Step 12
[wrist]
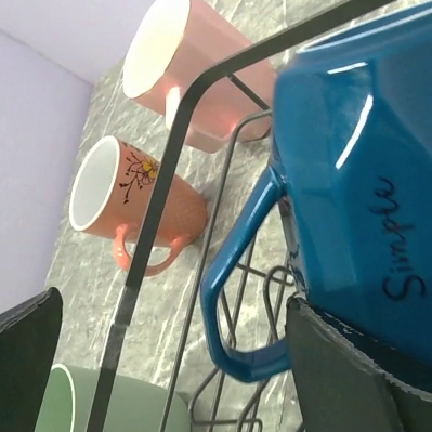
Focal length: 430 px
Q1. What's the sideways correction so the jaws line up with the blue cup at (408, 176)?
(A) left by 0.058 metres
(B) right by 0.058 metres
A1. (B) right by 0.058 metres

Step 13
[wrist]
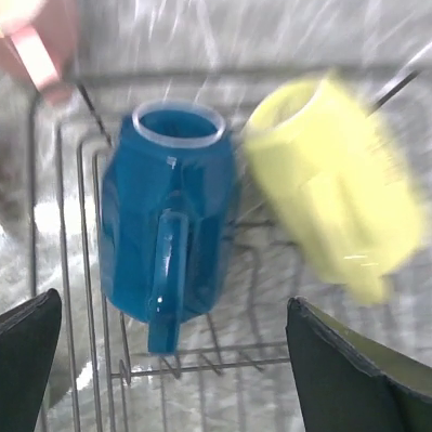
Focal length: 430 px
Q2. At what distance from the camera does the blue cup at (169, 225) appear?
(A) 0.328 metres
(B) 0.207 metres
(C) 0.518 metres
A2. (B) 0.207 metres

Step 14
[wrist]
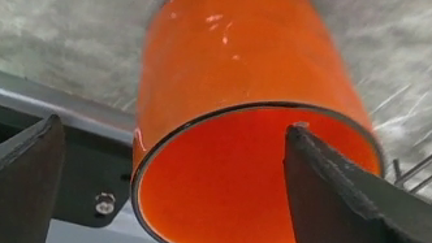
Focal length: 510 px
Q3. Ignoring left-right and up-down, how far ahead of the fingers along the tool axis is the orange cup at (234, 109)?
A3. 0.006 metres.

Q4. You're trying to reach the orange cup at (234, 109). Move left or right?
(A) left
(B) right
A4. (B) right

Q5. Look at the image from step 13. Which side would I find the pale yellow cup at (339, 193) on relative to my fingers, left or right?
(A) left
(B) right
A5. (B) right

